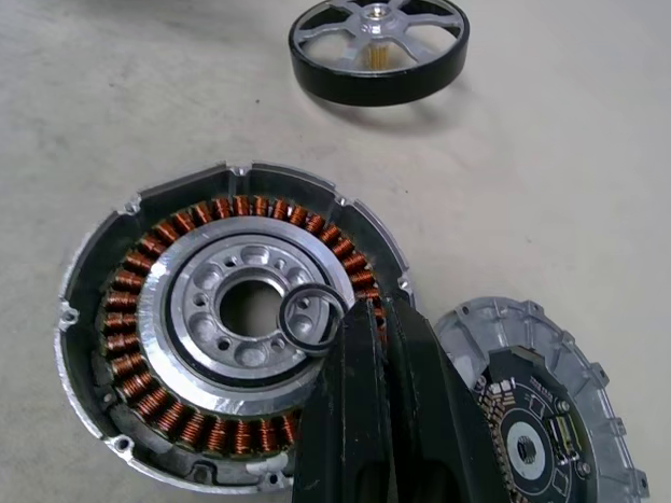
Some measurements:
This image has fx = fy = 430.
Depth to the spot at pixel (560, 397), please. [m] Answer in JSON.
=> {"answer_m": 0.107}
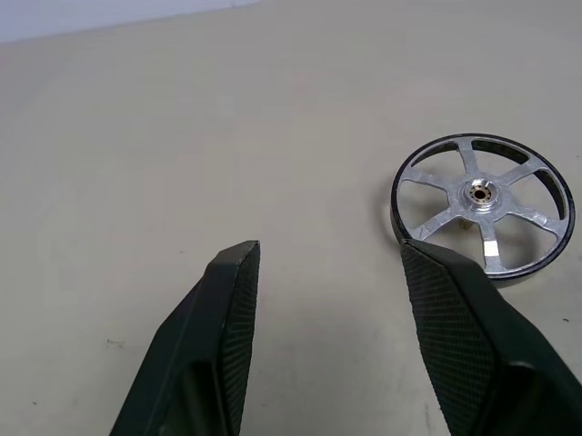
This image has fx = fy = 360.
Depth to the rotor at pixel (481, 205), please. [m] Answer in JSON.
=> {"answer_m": 0.163}
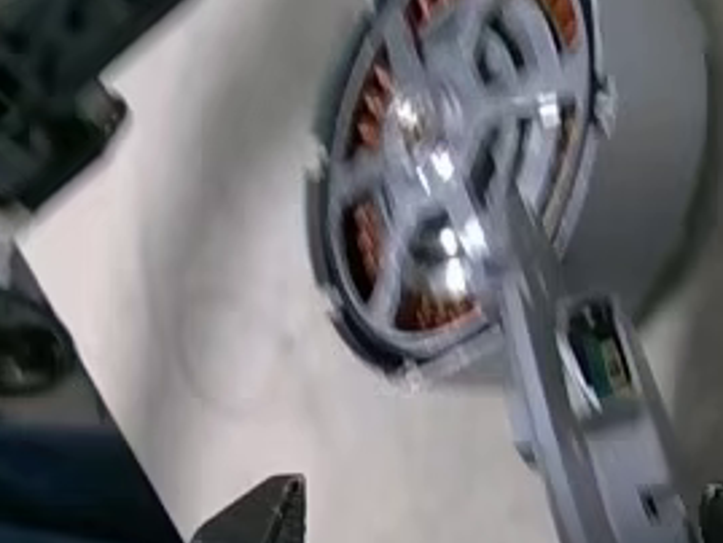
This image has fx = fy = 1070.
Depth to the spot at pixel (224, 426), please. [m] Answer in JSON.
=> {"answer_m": 0.290}
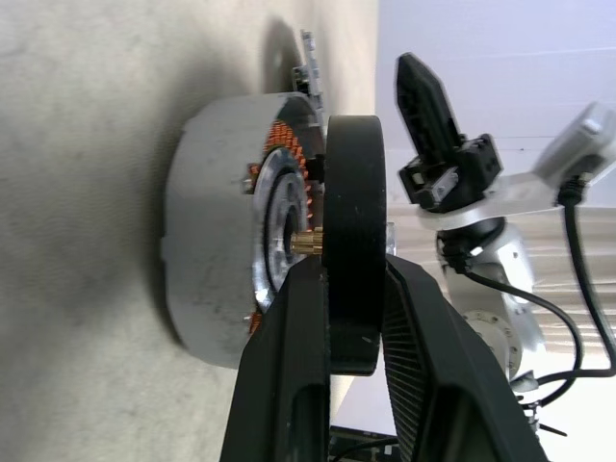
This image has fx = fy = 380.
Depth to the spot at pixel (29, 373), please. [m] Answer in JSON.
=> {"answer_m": 0.068}
